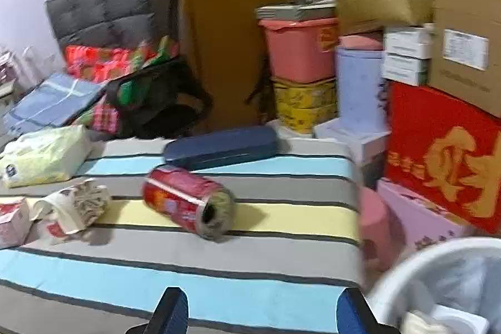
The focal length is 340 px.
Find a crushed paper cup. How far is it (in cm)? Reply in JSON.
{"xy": [73, 207], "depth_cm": 29.1}
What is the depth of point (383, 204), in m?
0.84
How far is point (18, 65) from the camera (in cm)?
106.7
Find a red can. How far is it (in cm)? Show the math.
Position in the image: (194, 202)
Edge pixels: (177, 223), (201, 176)
Span in pixels = √((201 − 177)² + (223 − 176)²) = 53 px
Actual span ≈ 4.5 cm
Distance from the camera = focal length × actual span ÷ span in pixels = 340 × 4.5 ÷ 53 = 28.9 cm
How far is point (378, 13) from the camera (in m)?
0.69
